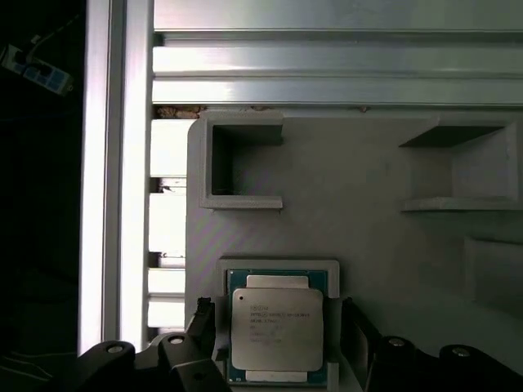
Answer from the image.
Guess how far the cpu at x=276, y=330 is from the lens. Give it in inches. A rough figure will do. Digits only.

6

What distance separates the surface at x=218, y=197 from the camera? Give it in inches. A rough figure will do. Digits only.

5

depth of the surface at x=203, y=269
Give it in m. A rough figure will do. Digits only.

0.16

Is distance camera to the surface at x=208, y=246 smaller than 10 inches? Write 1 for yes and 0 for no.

1

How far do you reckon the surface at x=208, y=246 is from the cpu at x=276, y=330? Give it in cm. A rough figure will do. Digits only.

5

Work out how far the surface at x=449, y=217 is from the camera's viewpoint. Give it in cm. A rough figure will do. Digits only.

16

